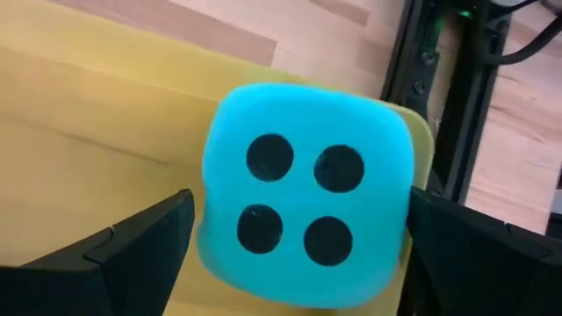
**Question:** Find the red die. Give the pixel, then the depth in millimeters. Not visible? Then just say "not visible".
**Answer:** not visible

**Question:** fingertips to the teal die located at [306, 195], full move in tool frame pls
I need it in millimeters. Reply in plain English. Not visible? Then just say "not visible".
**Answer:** To get to the teal die located at [306, 195]: 1 mm to the left, 5 mm up and 1 mm back.

